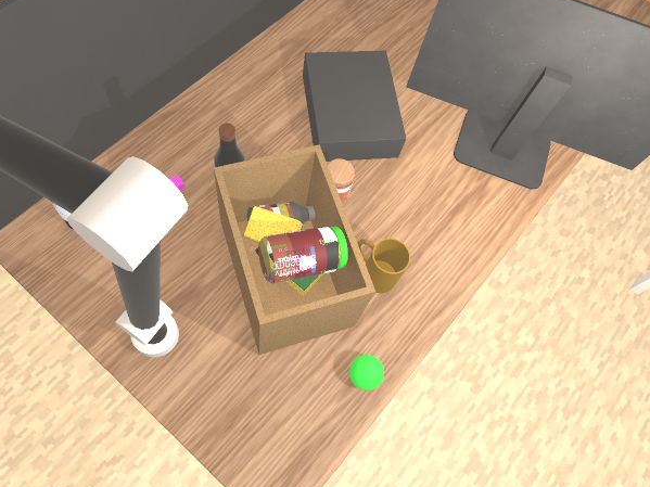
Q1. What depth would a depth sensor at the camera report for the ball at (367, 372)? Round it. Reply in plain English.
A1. Its depth is about 101 cm.

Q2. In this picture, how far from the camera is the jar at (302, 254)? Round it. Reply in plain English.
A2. About 91 cm from the camera.

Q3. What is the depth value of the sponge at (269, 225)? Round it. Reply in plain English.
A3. Around 99 cm.

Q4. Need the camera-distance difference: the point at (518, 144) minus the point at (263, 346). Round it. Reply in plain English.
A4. by 25 cm

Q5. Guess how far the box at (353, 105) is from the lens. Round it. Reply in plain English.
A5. Its depth is about 124 cm.

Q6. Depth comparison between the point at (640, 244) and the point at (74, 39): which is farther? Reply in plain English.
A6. The point at (640, 244), I'd say.

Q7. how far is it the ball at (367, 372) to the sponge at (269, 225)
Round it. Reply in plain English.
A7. Looks like 33 cm.

